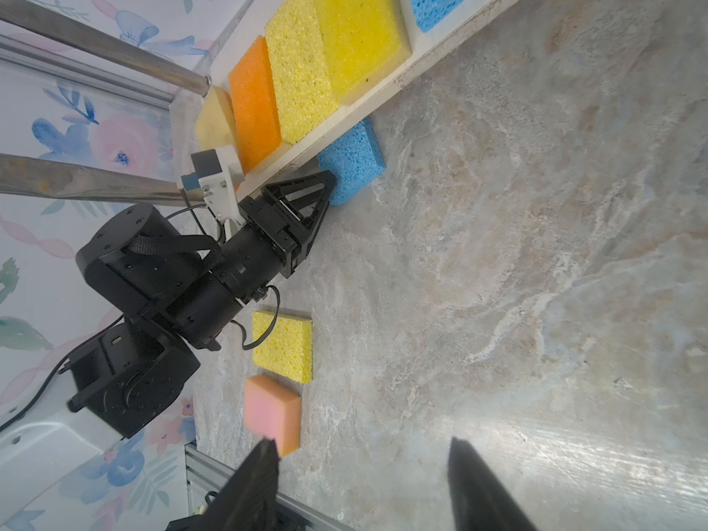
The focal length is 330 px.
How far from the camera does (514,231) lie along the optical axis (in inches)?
10.37

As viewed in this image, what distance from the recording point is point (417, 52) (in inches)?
9.66

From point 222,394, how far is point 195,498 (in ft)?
0.856

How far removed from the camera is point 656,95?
0.672 feet

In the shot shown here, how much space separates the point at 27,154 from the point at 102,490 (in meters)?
0.595

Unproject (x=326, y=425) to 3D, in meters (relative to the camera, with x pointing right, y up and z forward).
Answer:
(-0.034, -0.192, 0.418)

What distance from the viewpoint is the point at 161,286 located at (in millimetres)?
268

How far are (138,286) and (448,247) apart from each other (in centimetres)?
25.9

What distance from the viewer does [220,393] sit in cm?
61.0

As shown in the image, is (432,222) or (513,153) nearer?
(513,153)

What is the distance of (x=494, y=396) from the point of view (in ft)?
0.902

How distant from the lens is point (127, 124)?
28.70 inches

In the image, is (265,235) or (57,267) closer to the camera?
(265,235)

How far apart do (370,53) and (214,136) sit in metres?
0.251

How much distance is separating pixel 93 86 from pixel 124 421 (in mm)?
710

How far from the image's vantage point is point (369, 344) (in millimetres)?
369

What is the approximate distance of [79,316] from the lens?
0.624 metres

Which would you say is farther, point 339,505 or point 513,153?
point 339,505

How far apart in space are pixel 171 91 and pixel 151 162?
0.161m

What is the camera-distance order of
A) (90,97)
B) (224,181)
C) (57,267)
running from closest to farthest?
1. (224,181)
2. (57,267)
3. (90,97)

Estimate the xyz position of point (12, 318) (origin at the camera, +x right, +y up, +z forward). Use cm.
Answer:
(-56.6, -8.2, 55.9)

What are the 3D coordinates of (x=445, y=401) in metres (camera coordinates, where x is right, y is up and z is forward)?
(0.086, -0.121, 0.306)

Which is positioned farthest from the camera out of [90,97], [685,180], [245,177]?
[90,97]
